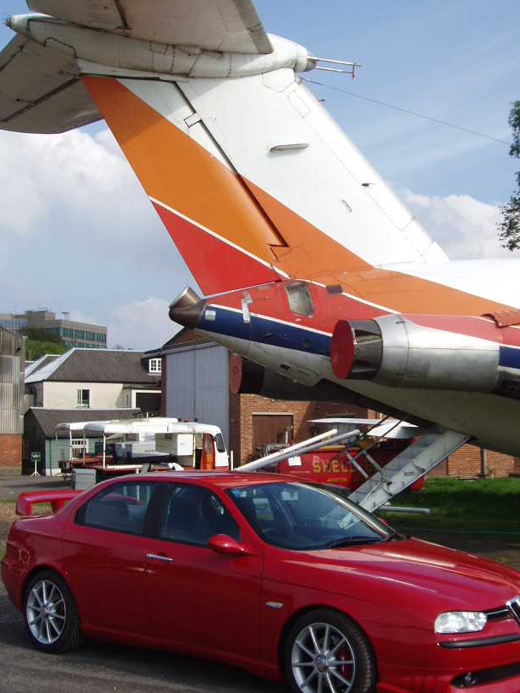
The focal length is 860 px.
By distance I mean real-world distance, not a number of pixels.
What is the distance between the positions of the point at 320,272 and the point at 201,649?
223 inches

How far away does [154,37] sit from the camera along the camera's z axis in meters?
9.66

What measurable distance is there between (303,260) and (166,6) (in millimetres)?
3229

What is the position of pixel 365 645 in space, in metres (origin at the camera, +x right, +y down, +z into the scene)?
(0.59, 1.66, 4.74)

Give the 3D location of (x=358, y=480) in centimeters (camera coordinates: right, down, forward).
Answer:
(193, 262, 1673)

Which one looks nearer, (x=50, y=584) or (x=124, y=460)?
(x=50, y=584)

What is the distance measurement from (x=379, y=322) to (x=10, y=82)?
5.09 metres

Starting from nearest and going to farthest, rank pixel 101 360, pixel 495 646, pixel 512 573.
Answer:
pixel 495 646, pixel 512 573, pixel 101 360

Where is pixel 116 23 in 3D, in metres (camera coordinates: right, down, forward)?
(-1.55, -3.49, 9.28)

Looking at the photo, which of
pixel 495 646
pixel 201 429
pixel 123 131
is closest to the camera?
pixel 495 646

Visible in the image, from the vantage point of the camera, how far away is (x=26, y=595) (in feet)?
21.5

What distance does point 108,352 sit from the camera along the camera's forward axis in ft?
179

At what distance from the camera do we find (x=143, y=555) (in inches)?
230

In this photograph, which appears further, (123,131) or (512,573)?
(123,131)

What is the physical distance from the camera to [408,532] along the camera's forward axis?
12.8m

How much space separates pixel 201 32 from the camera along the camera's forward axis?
9551 millimetres

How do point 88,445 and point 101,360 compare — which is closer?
point 88,445

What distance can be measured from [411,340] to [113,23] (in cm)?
467

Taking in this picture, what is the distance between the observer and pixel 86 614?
6129 millimetres

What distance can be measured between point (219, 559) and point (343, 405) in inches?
873

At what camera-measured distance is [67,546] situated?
20.7 ft

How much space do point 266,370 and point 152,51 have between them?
4.35 metres

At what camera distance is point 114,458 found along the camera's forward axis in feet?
80.8
